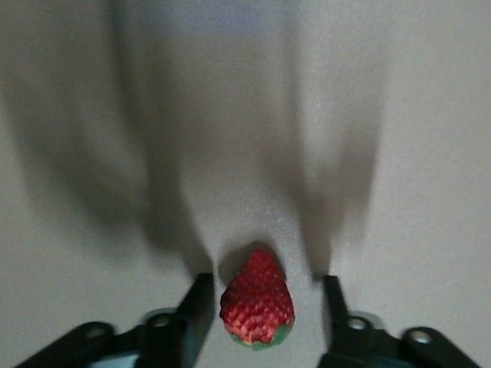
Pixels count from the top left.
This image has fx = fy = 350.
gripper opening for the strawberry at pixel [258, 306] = 3.1 cm
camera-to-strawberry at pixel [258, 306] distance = 13.4 cm
